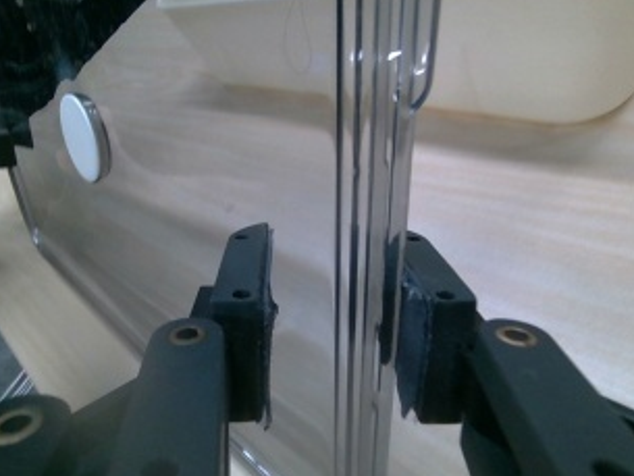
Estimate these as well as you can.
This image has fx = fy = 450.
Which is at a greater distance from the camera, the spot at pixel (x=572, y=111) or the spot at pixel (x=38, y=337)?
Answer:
The spot at pixel (x=38, y=337) is deeper.
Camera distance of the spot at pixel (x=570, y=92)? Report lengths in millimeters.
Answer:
The camera is 187 millimeters from the spot at pixel (x=570, y=92).
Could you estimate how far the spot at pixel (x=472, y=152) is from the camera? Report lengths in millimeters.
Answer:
Close to 221 millimeters.
